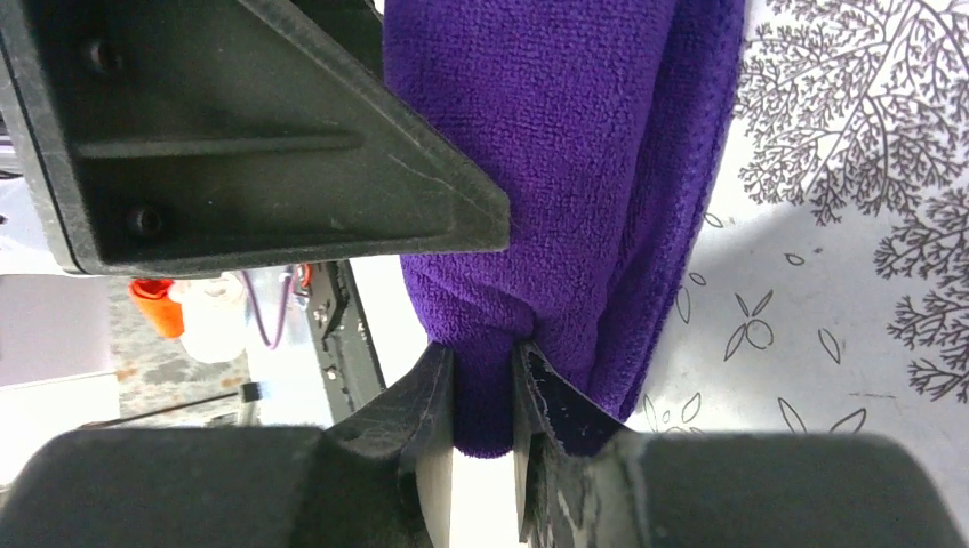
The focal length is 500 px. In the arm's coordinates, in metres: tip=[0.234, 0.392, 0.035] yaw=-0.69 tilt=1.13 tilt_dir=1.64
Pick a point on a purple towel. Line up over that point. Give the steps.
Purple towel: pixel (574, 88)
Going straight down, the gripper lands at: (572, 320)
Gap right in the image ≈ 0.038 m
Gap up in the image ≈ 0.065 m
Image right, in the arm's axes = (cos(yaw), sin(yaw)) = (cos(-0.69), sin(-0.69)) = (0.771, -0.637)
Image up, in the arm's axes = (-sin(yaw), cos(yaw)) = (0.637, 0.771)
Move = gap right × image right + gap up × image up = 0.038 × (0.771, -0.637) + 0.065 × (0.637, 0.771) = (0.071, 0.026) m
Goal = tip + move = (0.234, 0.392) + (0.071, 0.026) = (0.305, 0.418) m
Length of the move = √(0.071² + 0.026²) = 0.076 m
Already lined up (within 0.02 m)? 0.076 ≥ 0.02, so no
